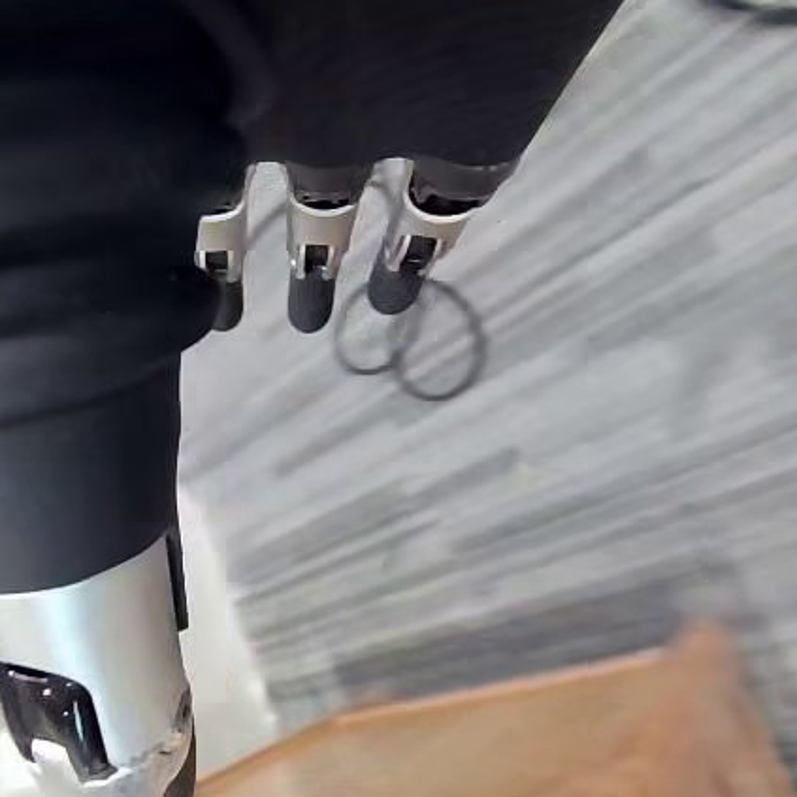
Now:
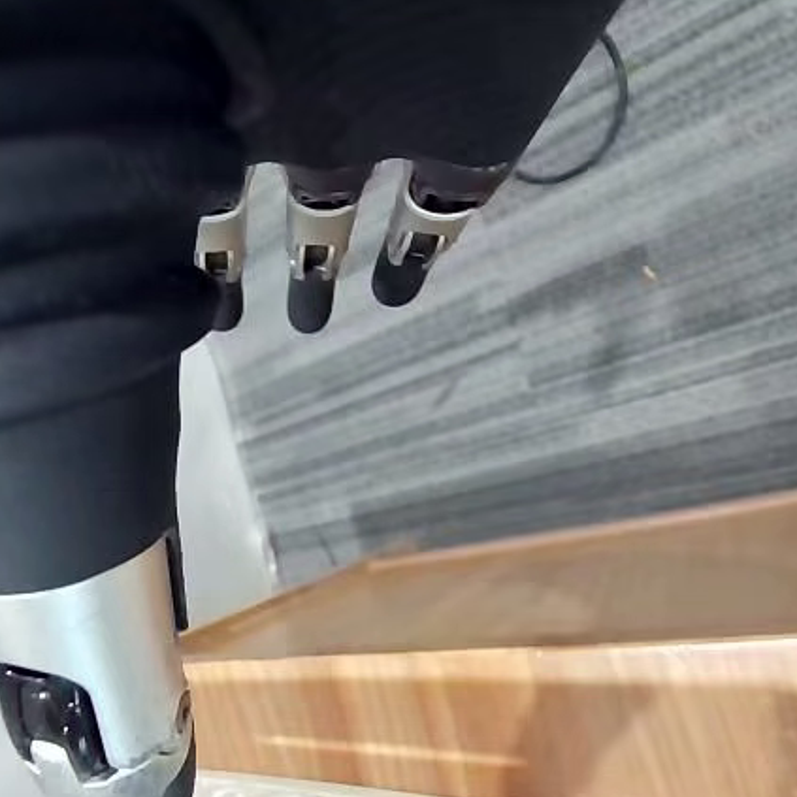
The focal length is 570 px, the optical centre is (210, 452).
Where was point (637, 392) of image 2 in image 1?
[533, 561]
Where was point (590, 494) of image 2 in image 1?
[513, 650]
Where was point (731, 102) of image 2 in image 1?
[558, 343]
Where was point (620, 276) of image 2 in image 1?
[504, 469]
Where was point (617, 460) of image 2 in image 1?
[528, 620]
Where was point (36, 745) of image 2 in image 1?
on the gripper
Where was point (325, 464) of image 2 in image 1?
[305, 621]
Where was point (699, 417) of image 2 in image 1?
[582, 583]
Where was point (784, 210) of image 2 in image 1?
[612, 417]
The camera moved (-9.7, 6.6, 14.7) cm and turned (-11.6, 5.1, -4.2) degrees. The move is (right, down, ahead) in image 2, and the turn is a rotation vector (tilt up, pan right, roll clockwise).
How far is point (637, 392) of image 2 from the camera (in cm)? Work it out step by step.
In image 1: (533, 561)
Lens distortion: small
Without the rotation = (533, 561) rotated by (11.6, -5.1, 4.2) degrees = (459, 462)
Disparity in x = 459 - 637 = -178 px
Pixels from centre = 459 - 210 = 249 px
Depth = (focal length * move right - pixels from centre * move ahead) / disparity = (570 * (-9.7) - 249 * 14.7) / (-178) = (-5529 - 3660.3) / (-178) = -9189.3 / (-178) = 51.6 cm
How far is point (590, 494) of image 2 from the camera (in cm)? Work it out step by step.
In image 1: (513, 650)
Lens distortion: small
Without the rotation = (513, 650) rotated by (11.6, -5.1, 4.2) degrees = (428, 540)
Disparity in x = 428 - 590 = -162 px
Pixels from centre = 428 - 210 = 218 px
Depth = (focal length * move right - pixels from centre * move ahead) / disparity = (570 * (-9.7) - 218 * 14.7) / (-162) = (-5529 - 3204.6) / (-162) = -8733.6 / (-162) = 53.9 cm
